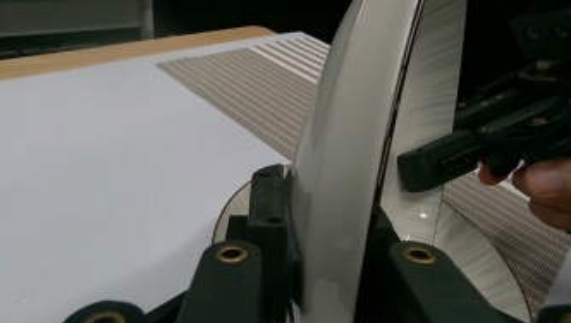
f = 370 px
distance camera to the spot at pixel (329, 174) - 76mm
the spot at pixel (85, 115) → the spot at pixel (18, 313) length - 206mm
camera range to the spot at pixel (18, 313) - 189mm
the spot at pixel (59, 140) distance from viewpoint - 312mm
